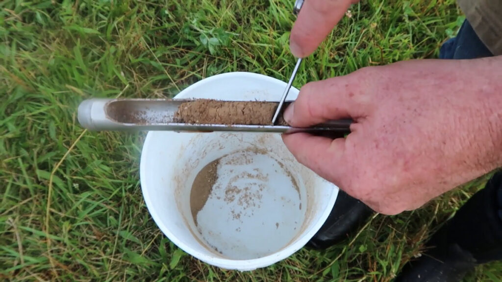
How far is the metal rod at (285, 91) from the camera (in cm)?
31.8
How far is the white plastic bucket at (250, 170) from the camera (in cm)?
47.1
